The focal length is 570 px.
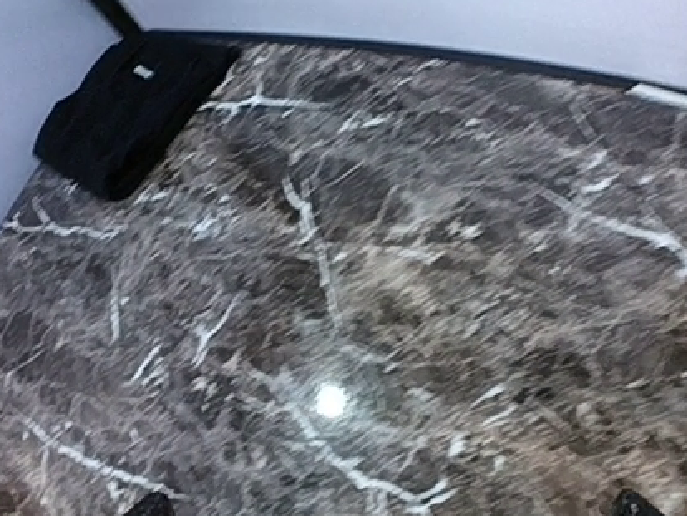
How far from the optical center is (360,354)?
422 mm

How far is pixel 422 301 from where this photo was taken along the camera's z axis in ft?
1.38

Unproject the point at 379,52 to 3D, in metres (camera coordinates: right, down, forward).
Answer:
(0.036, -0.216, 0.570)

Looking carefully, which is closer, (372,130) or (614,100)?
(614,100)

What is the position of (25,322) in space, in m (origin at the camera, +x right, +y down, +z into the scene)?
(-0.380, 0.078, 0.605)

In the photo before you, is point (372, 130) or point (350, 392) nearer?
point (350, 392)

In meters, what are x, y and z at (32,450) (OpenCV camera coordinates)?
(-0.325, 0.200, 0.510)

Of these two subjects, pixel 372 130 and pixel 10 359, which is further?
pixel 10 359

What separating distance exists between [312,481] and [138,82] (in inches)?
22.34

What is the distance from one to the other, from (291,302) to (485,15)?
31.7 cm

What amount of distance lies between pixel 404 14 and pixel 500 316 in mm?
332

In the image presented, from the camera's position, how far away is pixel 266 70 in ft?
2.07

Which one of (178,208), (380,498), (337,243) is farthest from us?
(178,208)

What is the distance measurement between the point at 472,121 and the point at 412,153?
0.196 feet

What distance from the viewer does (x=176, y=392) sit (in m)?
0.47

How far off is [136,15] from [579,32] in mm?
688

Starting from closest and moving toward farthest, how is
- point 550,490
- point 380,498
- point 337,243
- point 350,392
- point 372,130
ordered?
point 550,490 < point 380,498 < point 350,392 < point 337,243 < point 372,130

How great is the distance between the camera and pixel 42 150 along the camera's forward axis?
0.74 meters

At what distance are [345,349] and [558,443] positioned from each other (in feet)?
0.56

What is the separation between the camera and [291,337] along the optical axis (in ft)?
1.48

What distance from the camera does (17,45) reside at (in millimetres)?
717

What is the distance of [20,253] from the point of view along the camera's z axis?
0.67 m

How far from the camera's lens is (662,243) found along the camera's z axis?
14.32 inches
